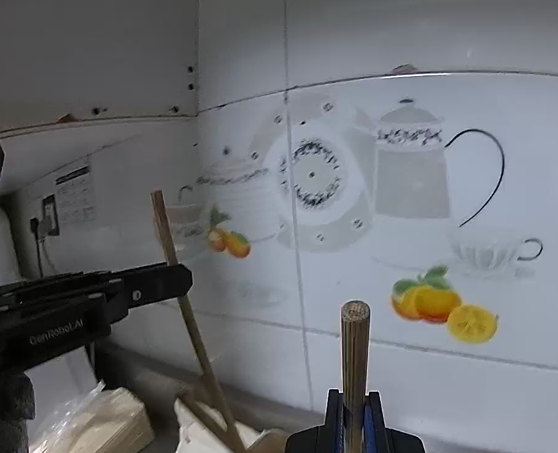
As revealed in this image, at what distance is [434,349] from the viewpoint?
31.4cm

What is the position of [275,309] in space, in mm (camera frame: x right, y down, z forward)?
(-4, 91, 413)

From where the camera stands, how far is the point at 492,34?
0.791 ft

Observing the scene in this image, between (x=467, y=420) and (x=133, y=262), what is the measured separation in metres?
0.510

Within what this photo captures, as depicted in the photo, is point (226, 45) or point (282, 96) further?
point (226, 45)

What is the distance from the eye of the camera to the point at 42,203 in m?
0.760

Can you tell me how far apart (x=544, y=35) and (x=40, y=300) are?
364 millimetres

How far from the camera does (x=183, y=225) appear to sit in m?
0.475

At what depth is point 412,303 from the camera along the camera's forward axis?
12.59 inches

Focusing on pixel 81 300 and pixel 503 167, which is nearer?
pixel 81 300

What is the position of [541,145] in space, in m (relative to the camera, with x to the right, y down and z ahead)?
(0.193, -0.074, 0.235)

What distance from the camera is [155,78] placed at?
0.375 metres

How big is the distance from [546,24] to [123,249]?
609mm

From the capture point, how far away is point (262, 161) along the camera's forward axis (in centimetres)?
38.8

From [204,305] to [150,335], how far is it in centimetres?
17.3

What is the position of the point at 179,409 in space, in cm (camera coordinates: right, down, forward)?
(-15.5, 25.6, 49.1)

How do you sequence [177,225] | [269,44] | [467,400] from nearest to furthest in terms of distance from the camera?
1. [467,400]
2. [269,44]
3. [177,225]

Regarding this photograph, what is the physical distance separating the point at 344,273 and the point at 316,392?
0.513 feet

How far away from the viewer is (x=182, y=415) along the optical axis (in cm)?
49.3

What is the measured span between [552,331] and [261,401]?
35.3 cm

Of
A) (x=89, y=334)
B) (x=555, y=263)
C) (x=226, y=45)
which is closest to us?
(x=89, y=334)

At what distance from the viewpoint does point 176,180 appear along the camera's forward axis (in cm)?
46.8

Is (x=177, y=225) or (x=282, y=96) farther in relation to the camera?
(x=177, y=225)
